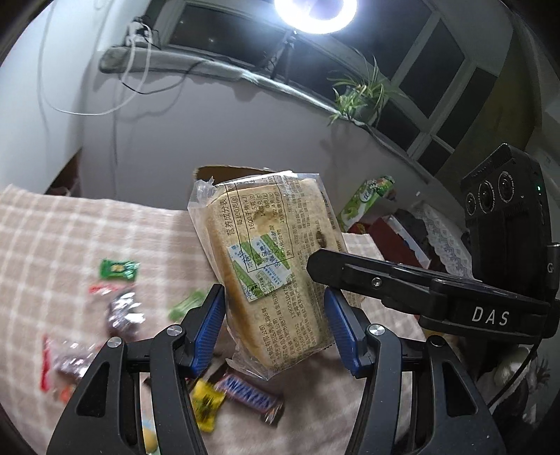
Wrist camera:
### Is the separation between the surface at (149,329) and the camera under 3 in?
No.

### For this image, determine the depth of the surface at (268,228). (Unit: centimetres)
11.9 cm.

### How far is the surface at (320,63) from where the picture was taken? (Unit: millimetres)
1053 mm.

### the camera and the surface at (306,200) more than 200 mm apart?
No.

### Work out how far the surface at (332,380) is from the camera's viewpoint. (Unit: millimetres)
210 mm.

